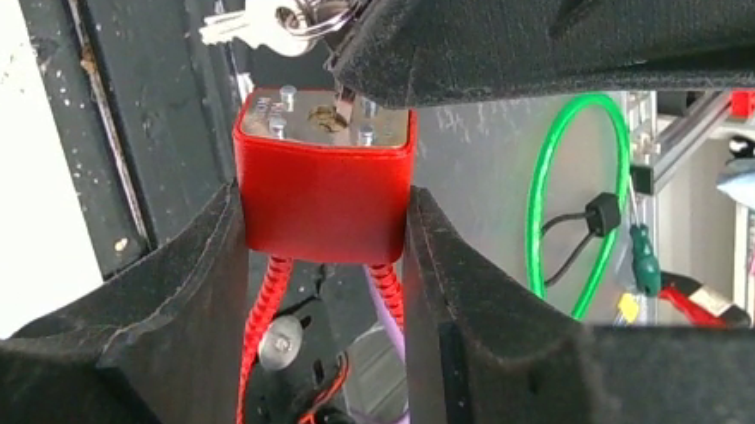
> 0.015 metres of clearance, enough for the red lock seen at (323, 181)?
no
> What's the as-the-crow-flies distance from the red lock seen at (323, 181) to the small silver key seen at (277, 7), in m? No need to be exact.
0.03 metres
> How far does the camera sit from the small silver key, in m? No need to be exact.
0.11 metres
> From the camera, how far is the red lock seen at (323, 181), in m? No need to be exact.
0.12 metres
